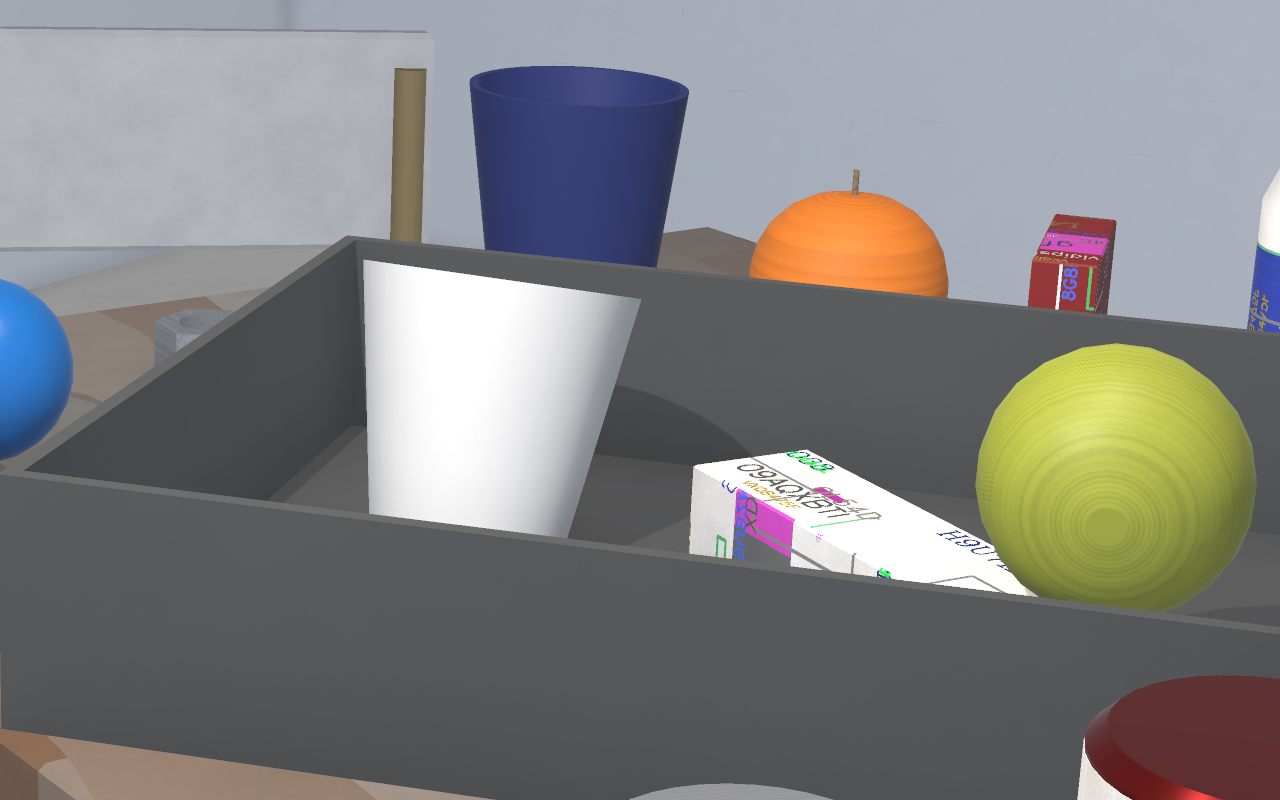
* **depth reading for the cup at (576, 160):** 1136 millimeters.
* **pixel (5, 450) → the cup at (576, 160) length:** 273 millimeters.
* **nearest pick (pixel (814, 225), pixel (239, 158)):** Pixel (814, 225).
* **pixel (502, 788) depth estimate:** 755 millimeters.
* **deeper of pixel (889, 659) and pixel (184, 369):** Pixel (184, 369).
